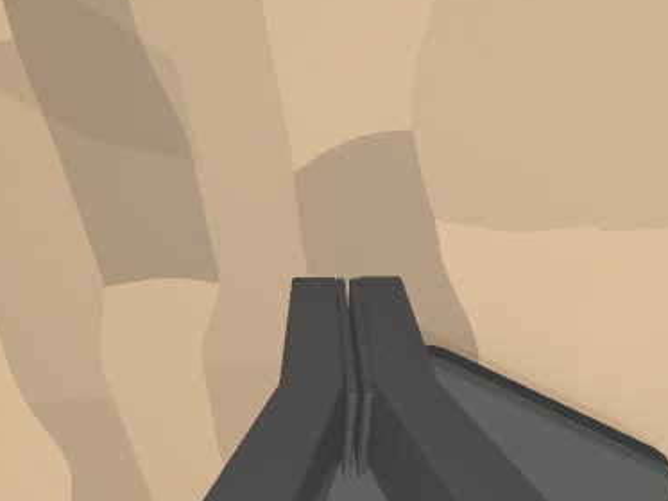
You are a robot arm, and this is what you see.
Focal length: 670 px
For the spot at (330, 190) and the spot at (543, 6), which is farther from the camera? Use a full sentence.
Ranking the spot at (330, 190) and the spot at (543, 6) by depth, the farther comes out as the spot at (330, 190).
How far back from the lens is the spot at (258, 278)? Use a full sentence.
From the viewpoint of this photo, the spot at (258, 278) is 15.9cm away.
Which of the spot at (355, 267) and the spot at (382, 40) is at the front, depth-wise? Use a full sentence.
Of the spot at (355, 267) and the spot at (382, 40), the camera is closer to the spot at (382, 40).
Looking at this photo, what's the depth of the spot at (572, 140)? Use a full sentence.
In this image, the depth of the spot at (572, 140) is roughly 13.6cm.
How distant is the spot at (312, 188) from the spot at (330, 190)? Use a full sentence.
The 3D distance between the spot at (330, 190) and the spot at (312, 188) comes to 0.4cm.
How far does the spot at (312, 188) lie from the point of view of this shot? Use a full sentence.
The distance between the lens and the spot at (312, 188) is 14.7cm.
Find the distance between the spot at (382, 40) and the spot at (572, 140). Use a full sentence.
Taking depth into account, the spot at (382, 40) and the spot at (572, 140) are 4.3cm apart.
